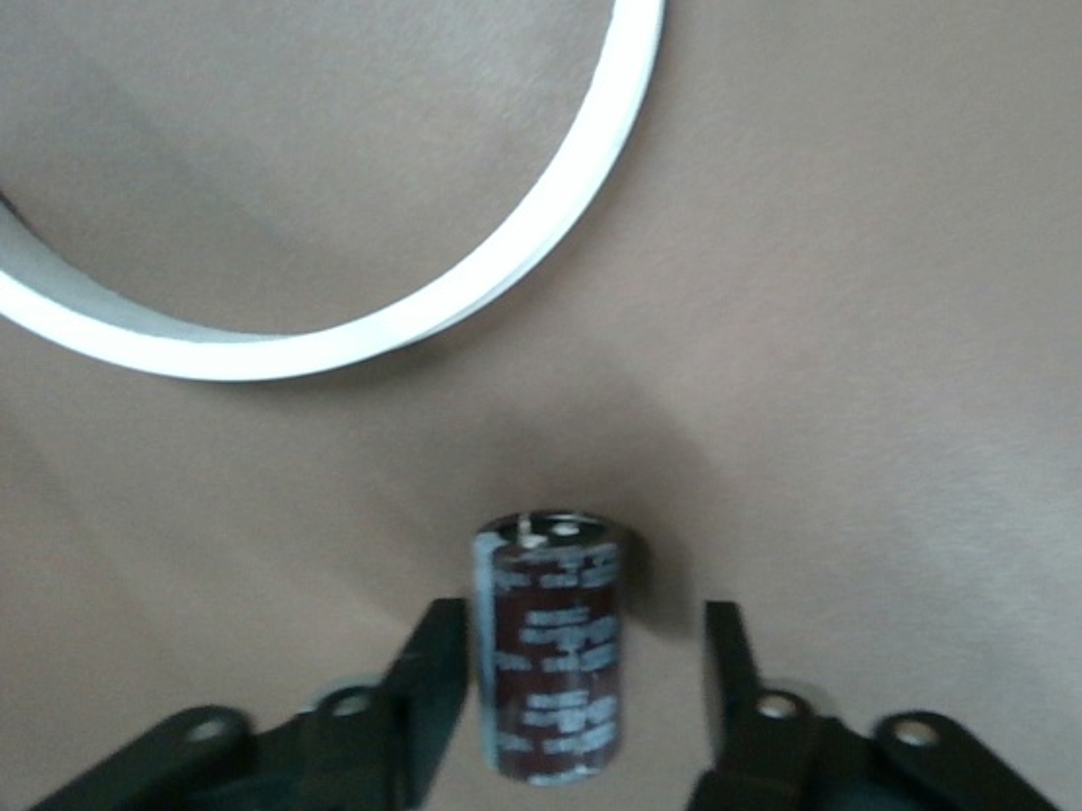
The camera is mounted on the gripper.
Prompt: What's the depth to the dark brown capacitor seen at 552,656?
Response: roughly 14.1 cm

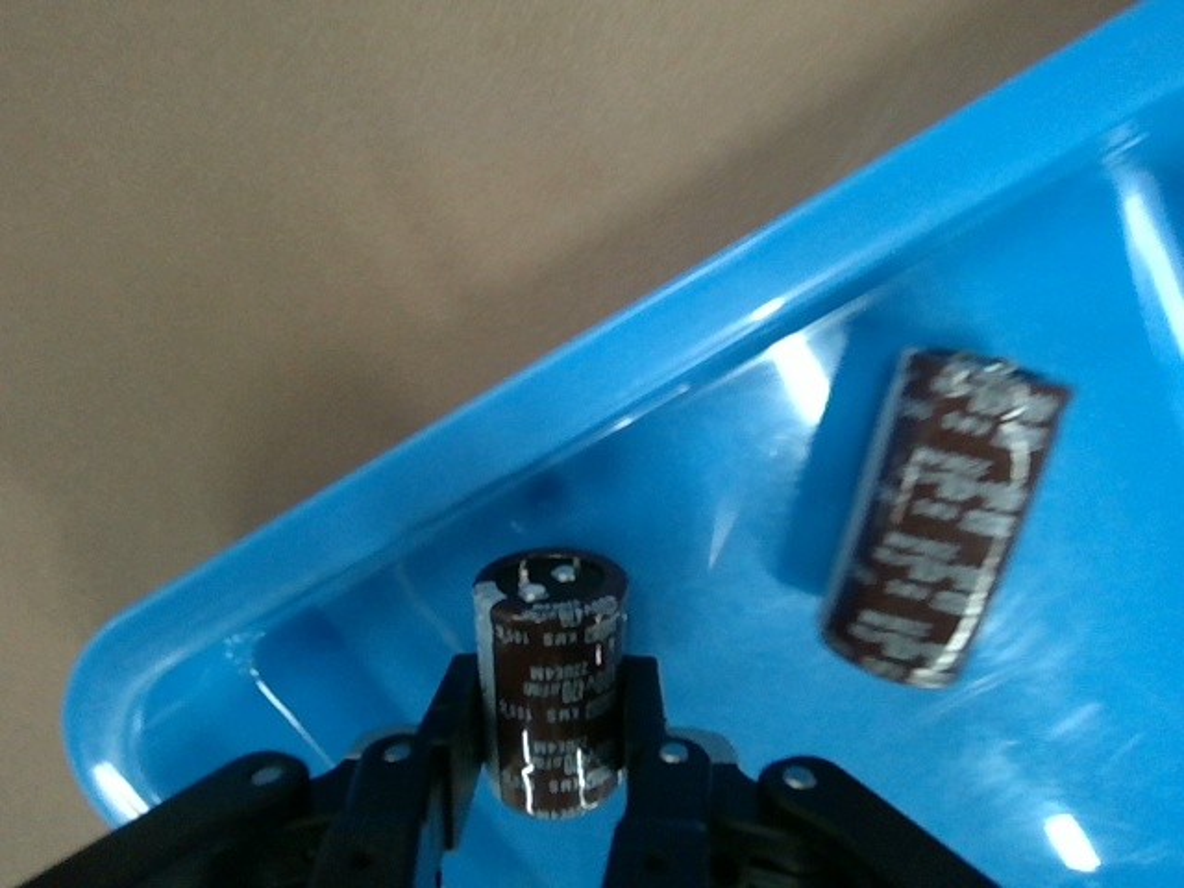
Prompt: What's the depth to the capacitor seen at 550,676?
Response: roughly 13.1 cm

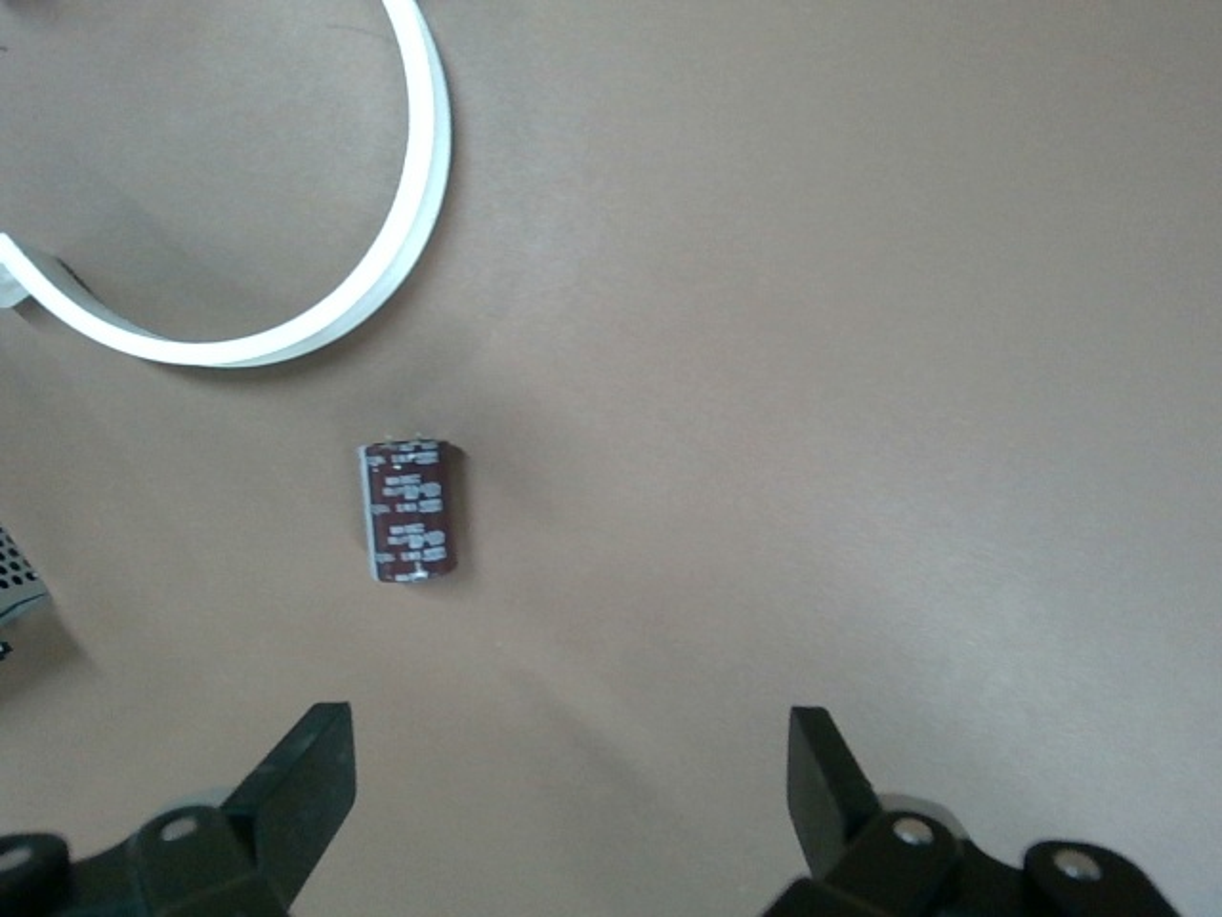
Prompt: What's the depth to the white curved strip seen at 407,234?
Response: roughly 24.4 cm

